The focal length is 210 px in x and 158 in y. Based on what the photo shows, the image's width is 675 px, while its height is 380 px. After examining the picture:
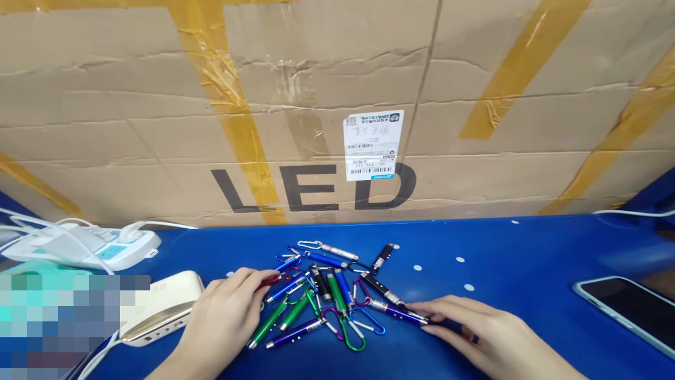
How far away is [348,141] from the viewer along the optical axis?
309 mm

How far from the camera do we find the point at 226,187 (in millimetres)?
356

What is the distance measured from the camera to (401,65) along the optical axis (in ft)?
0.811

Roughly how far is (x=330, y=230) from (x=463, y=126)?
1.012ft

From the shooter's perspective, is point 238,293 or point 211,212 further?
point 211,212

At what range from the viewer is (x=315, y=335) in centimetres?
21.4

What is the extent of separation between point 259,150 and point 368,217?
250 millimetres

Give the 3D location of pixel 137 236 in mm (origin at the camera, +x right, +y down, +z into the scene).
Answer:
(-352, 106, 341)

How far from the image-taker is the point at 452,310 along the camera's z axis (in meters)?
0.191

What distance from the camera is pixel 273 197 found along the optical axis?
37.4 cm

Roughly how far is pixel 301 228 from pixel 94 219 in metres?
0.413

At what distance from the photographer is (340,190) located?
36.9 cm

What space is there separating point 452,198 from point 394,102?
0.242 metres

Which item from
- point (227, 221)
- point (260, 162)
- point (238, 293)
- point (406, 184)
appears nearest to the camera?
point (238, 293)

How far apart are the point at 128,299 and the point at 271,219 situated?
0.801 ft

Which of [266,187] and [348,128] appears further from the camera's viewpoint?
[266,187]

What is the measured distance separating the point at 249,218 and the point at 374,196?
0.250m

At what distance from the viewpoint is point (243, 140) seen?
0.299m

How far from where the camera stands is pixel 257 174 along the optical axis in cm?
34.1

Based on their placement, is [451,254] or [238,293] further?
[451,254]

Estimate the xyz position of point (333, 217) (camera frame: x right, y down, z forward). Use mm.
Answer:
(-9, 71, 411)

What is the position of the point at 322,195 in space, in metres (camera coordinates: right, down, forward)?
(-0.027, 0.014, 0.378)

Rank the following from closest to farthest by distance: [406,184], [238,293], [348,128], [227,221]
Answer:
[238,293] < [348,128] < [406,184] < [227,221]
